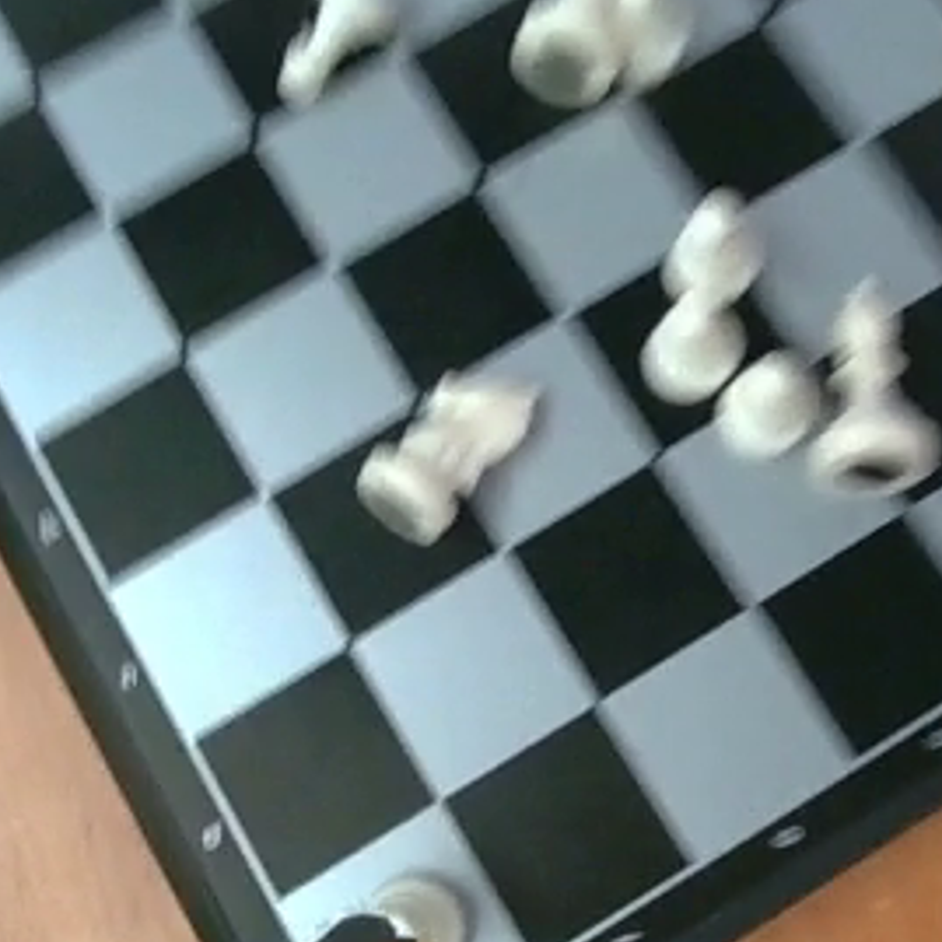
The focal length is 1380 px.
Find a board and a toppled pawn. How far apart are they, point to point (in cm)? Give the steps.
Board: at (670, 681), depth ≈ 23.8 cm
Toppled pawn: at (411, 485), depth ≈ 23.1 cm
Difference in the image plane ≈ 5.5 cm
Depth difference = 23.8 - 23.1 = 0.7 cm
Distance = √(difference in the image plane² + depth difference²) = √(5.5² + 0.7²) = 5.5 cm
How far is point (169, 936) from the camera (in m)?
0.246
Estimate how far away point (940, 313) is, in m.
0.251
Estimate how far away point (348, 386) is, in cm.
25.0
